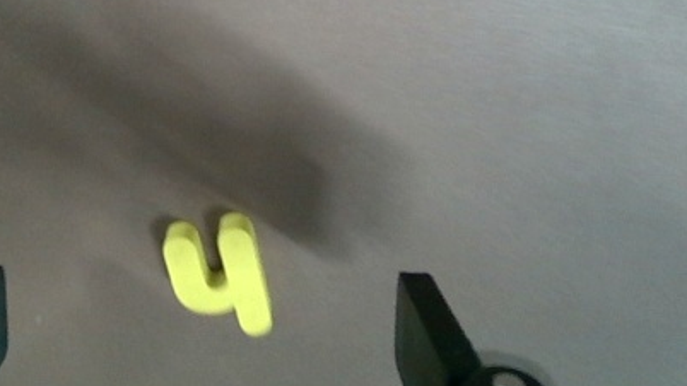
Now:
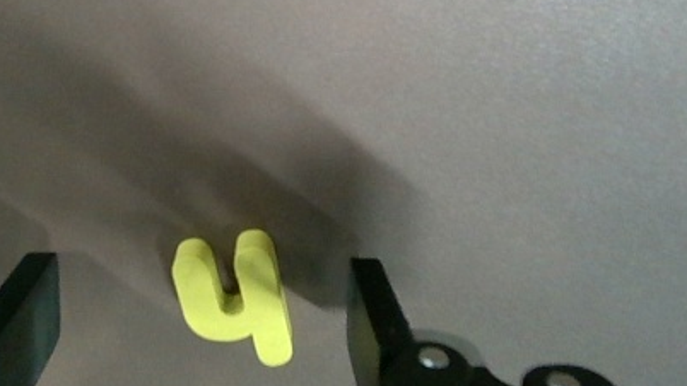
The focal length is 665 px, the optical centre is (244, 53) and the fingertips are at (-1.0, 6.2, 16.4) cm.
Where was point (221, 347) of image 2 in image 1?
[208, 319]
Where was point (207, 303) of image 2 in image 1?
[194, 279]
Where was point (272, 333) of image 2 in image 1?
[253, 306]
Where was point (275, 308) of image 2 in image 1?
[256, 282]
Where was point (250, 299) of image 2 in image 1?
[233, 275]
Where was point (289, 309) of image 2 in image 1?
[268, 283]
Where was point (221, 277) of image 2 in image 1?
[206, 255]
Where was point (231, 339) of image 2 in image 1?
[216, 311]
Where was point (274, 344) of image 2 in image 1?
[255, 315]
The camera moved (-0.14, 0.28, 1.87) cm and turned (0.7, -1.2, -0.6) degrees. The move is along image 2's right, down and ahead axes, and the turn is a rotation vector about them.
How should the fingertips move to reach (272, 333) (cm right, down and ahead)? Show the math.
Same point in image 1: (253, 306)
Lens distortion: small, but the point shifts too little to triangulate reliably
Depth by eye ≈ 14.6 cm
Right of the camera = (x - centre x) × depth / focal length = (272 - 244) × 14.6 / 665 = 0.6 cm
Down from the camera = (y - centre y) × depth / focal length = (333 - 53) × 14.6 / 665 = 6.1 cm
From the fingertips = (right, down, depth) - fingertips = (0.6, 6.1, 14.6) - (-1.0, 6.2, 16.4) = (1.6, -0.1, -1.8) cm
Between the fingers? yes
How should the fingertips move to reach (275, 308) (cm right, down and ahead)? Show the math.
Same point in image 1: (256, 282)
Lens distortion: small
With the camera's turn undone = (256, 282) rotated by (-0.7, 1.2, 0.6) degrees = (268, 291)
Shift in y = 291 - 308 = -17 px
Pixels from centre = 291 - 53 = 238 px
Depth = (focal length × move down - pixels from centre × move ahead) / shift = (665 × 0.28 - 238 × 1.87) / (-17) = (186.2 - 445.06) / (-17) = -258.86 / (-17) = 15.2 cm
Right of the camera = (x - centre x) × depth / focal length = (275 - 244) × 15.2 / 665 = 0.7 cm
Down from the camera = (y - centre y) × depth / focal length = (308 - 53) × 15.2 / 665 = 5.8 cm
From the fingertips = (right, down, depth) - fingertips = (0.7, 5.8, 15.2) - (-1.0, 6.2, 16.4) = (1.7, -0.4, -1.2) cm
Between the fingers? yes
